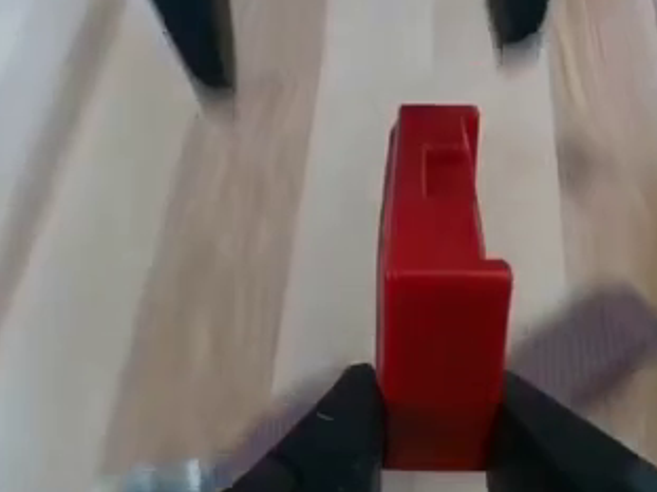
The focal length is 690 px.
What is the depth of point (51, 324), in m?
0.217
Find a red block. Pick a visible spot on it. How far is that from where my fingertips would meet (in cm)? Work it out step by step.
Where the fingertips would meet: pixel (436, 395), depth ≈ 10.9 cm
Red block: pixel (444, 288), depth ≈ 8.2 cm
Ahead = object depth - fingertip depth = 8.2 - 10.9 = -2.7 cm
Right of the fingertips ≈ -0.2 cm
Down from the fingertips ≈ -1.7 cm
Total distance = sqrt(ahead^2 + right^2 + down^2) = sqrt((-2.7)^2 + (-0.2)^2 + (-1.7)^2) = 3.2 cm
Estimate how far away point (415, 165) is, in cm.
11.0
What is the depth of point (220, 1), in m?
0.091
